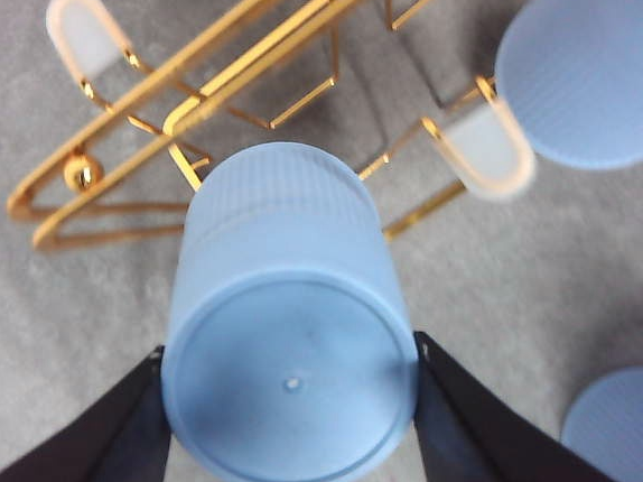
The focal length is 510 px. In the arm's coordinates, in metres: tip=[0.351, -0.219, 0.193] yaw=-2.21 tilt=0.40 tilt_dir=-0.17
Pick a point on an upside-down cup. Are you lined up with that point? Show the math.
Upside-down cup: at (290, 373)
Going straight down, the gripper lands at: (297, 355)
Error right in the picture ≈ 0.002 m
Error up in the picture ≈ 0.000 m
Picture right, in the arm's axes = (cos(yaw), sin(yaw)) = (cos(-2.21), sin(-2.21)) = (-0.597, -0.803)
Picture up, in the arm's axes = (-sin(yaw), cos(yaw)) = (0.803, -0.597)
Move = error right × picture right + error up × picture up = 0.002 × (-0.597, -0.803) + 0.000 × (0.803, -0.597) = (-0.001, -0.002) m
Goal = tip + move = (0.351, -0.219) + (-0.001, -0.002) = (0.350, -0.221) m
Distance to move = √((-0.001)² + (-0.002)²) = 0.002 m
Lined up (within 0.02 m)? 0.002 < 0.02, so yes
